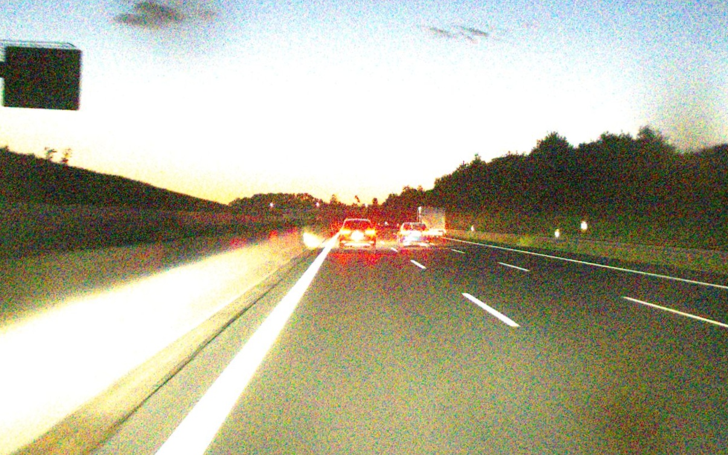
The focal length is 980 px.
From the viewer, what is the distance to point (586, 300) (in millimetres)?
19625

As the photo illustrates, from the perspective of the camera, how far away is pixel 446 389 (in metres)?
9.05

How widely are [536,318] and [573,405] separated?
7.75 m

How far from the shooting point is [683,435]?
7277 millimetres

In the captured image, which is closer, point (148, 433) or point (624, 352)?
point (148, 433)

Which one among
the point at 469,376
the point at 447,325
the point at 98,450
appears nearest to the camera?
the point at 98,450

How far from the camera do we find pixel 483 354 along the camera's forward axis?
11.6m

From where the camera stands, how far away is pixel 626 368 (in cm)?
1050

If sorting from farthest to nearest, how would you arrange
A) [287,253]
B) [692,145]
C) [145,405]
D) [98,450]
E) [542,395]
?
[692,145]
[287,253]
[542,395]
[145,405]
[98,450]

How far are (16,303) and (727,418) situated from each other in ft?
18.2

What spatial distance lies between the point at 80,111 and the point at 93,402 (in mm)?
42267

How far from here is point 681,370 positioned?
1041 cm

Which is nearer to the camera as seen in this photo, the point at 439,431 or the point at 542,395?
the point at 439,431

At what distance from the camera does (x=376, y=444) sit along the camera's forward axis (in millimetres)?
6798

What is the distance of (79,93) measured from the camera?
4817cm

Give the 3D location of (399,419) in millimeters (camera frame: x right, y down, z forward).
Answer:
(284, 1447, 7756)

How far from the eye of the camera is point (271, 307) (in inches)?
669

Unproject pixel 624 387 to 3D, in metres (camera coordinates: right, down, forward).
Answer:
(2.49, 1.45, 9.31)

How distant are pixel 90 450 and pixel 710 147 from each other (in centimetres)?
7337

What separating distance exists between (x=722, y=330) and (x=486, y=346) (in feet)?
14.7

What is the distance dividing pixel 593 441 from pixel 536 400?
65.3 inches

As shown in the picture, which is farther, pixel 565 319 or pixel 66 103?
pixel 66 103

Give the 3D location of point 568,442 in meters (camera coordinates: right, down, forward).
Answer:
(1.47, 1.47, 7.01)
